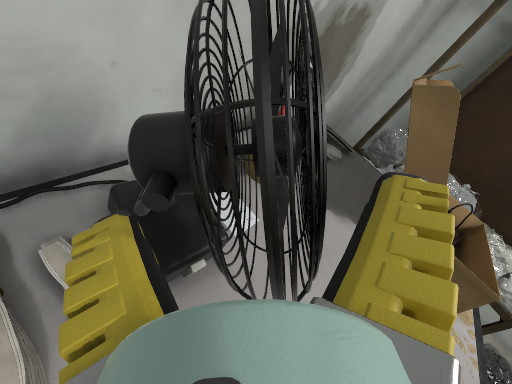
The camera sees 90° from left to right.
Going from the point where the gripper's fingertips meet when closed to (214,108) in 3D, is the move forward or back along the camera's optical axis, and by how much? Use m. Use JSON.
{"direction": "back", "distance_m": 0.031}

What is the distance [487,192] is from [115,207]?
1.739 meters

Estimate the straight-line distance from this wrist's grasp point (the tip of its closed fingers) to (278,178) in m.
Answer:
0.099

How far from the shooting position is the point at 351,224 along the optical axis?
1.828ft

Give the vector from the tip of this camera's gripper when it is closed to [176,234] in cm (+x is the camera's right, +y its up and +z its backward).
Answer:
(-8.9, -3.4, -17.1)

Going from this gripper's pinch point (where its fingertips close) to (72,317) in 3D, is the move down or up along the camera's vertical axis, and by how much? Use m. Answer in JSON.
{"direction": "down", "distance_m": 0.021}

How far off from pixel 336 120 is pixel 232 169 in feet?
5.215

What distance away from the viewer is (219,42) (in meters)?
0.366

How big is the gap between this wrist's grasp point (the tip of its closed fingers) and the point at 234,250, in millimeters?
265

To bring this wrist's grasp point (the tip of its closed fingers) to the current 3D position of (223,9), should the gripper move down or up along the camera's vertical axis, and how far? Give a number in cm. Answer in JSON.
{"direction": "up", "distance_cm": 7.7}

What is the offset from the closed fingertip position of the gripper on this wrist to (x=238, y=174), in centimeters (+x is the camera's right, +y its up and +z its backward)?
(-1.7, 3.2, -14.0)

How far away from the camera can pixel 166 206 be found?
6.44 inches

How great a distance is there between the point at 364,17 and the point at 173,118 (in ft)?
2.415

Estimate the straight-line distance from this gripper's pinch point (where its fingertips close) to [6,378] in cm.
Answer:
21.6

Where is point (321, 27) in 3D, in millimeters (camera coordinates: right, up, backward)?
(140, 352, -550)

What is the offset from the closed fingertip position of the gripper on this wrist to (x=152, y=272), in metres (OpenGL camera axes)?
(-0.033, -0.011, 0.036)

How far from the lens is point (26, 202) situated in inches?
11.07

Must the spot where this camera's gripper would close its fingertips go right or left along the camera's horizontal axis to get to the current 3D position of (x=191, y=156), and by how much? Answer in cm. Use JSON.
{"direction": "left", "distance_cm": 2.6}

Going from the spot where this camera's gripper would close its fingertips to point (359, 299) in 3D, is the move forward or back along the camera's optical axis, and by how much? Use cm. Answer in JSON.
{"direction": "back", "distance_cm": 5.8}

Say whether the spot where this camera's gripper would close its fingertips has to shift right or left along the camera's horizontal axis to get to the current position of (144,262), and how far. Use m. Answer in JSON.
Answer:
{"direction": "left", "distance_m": 0.037}
